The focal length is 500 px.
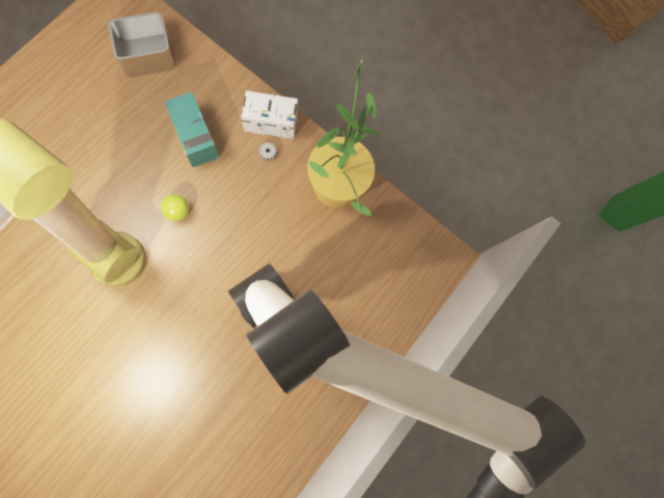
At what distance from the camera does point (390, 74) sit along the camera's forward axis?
2.074m

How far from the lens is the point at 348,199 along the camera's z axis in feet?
3.464

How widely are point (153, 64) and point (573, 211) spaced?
163.8 cm

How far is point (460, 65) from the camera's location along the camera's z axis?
2.107 meters

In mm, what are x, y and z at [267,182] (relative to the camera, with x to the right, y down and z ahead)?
(-152, -157, 1184)

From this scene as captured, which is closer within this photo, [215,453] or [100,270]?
[100,270]

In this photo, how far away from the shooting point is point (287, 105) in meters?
1.145

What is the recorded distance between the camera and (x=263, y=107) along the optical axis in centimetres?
113.9

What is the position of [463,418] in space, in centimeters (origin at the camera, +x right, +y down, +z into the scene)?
(16.8, 21.7, 64.7)

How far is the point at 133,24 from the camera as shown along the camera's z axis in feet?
3.866

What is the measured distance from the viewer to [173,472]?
1.042 meters

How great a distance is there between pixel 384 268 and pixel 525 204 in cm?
108.3

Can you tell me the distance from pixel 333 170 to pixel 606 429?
151.8cm

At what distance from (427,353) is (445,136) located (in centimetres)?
129.4

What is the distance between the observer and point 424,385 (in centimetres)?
62.9

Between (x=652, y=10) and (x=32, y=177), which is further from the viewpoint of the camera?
(x=652, y=10)

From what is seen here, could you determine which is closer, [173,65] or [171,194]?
[171,194]
